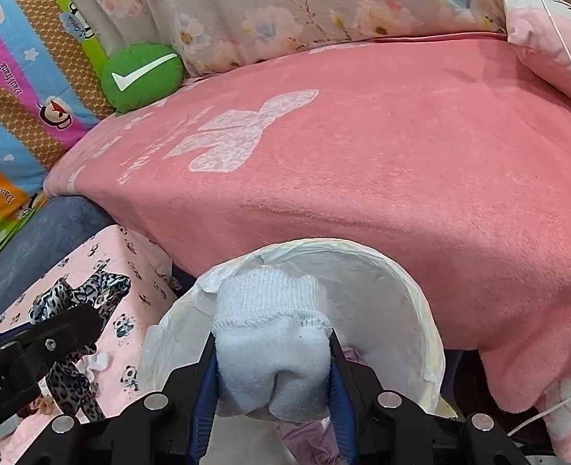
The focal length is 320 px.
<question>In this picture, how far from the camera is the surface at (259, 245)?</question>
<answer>Approx. 41.8 cm.</answer>
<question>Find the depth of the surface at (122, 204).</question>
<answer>Approx. 60.2 cm.</answer>
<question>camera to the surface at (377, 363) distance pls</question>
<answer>Approx. 35.7 cm.</answer>
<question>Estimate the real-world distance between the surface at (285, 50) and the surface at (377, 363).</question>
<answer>Approx. 94.5 cm.</answer>
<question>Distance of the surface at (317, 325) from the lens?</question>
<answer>Approx. 10.0 cm.</answer>
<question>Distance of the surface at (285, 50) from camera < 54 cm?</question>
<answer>No.</answer>
